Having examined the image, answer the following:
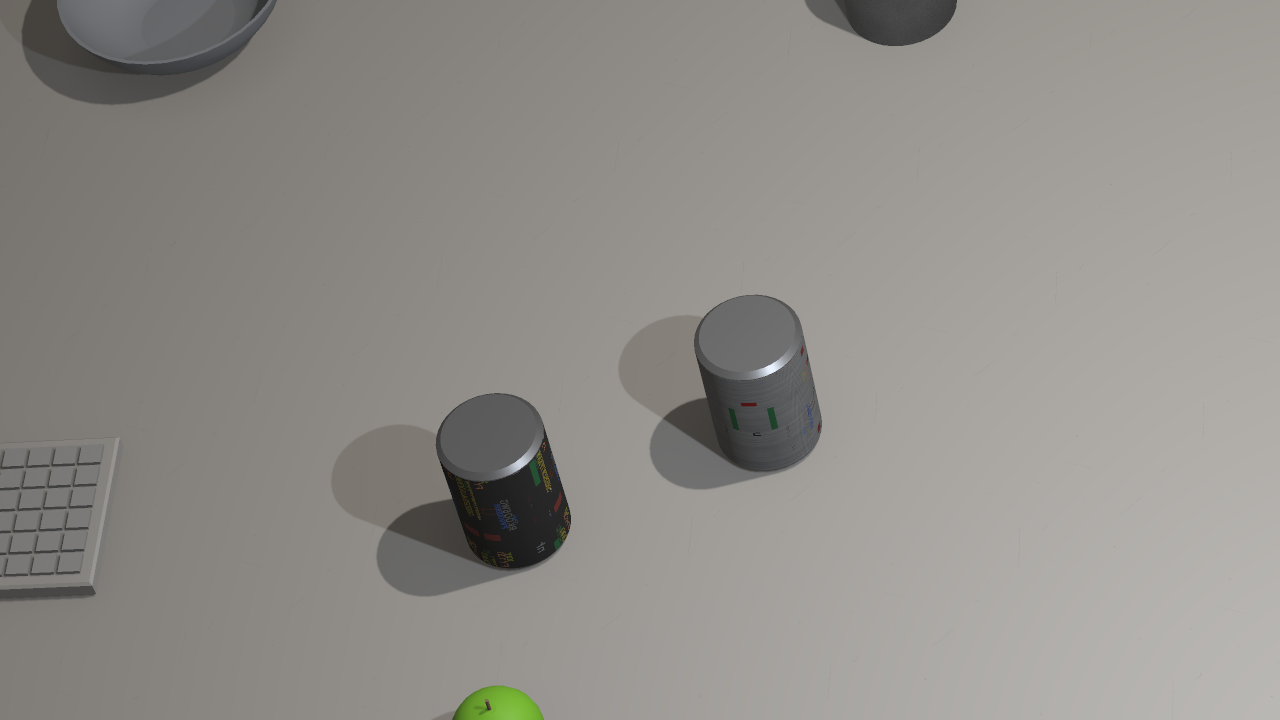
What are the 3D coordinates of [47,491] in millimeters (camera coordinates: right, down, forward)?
(-421, 93, 2844)

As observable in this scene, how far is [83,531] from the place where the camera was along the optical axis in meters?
2.816

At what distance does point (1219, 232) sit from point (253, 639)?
0.736 meters

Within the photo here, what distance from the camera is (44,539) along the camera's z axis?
2.817 metres

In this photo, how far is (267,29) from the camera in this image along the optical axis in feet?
10.233

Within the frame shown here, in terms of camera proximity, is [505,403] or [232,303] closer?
[505,403]

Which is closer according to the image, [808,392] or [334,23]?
[808,392]

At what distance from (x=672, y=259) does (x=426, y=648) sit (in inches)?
14.35

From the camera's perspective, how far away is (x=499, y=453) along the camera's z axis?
8.781 feet

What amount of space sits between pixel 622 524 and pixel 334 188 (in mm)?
405

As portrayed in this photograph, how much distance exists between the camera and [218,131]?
10.038ft

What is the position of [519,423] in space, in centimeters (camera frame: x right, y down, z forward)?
(-8.1, 4.3, 268.9)

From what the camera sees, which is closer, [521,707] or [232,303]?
[521,707]

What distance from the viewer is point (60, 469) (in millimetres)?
2854

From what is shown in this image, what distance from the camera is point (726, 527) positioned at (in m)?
2.744

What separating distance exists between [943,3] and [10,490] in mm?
775

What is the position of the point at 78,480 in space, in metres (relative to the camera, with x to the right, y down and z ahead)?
(-0.399, 0.086, 2.845)

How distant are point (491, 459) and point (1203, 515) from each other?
1.569 ft

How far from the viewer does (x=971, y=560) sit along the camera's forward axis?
2.692 m

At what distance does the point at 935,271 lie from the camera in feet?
9.363

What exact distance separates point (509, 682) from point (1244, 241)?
1.999ft
